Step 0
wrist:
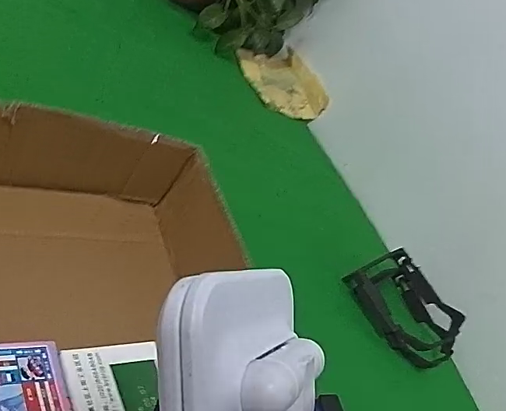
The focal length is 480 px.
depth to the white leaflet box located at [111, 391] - 22.3 centimetres
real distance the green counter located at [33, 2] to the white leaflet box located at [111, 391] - 55.6 centimetres
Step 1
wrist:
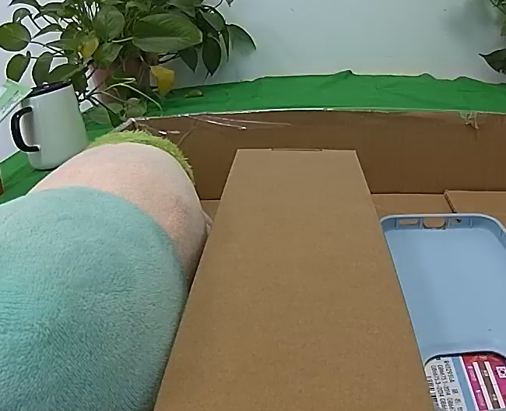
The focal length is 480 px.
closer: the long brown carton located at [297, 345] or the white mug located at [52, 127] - the long brown carton
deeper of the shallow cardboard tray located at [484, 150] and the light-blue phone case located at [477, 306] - the shallow cardboard tray
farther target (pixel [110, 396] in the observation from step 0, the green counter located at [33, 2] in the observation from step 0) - the green counter located at [33, 2] in the observation from step 0
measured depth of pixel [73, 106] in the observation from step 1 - 58.2 centimetres
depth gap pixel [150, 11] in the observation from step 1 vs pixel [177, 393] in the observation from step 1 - 68.4 centimetres
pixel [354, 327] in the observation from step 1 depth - 14.2 centimetres
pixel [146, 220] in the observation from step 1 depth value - 16.3 centimetres
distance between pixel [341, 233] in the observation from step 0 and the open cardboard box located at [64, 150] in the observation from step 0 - 40.8 centimetres
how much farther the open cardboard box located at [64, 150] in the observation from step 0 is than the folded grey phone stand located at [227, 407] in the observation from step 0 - 22.8 centimetres
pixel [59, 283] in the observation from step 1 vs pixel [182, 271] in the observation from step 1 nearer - pixel [59, 283] in the observation from step 1
